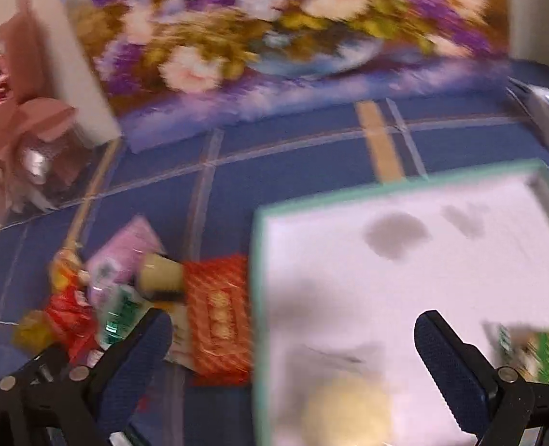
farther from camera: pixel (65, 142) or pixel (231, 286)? pixel (65, 142)
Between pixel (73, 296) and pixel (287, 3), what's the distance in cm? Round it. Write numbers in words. forty centimetres
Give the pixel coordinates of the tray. (258, 319)
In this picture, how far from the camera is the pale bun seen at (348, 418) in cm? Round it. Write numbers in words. fourteen centimetres
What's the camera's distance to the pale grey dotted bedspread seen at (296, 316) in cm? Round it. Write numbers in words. no pale grey dotted bedspread in view
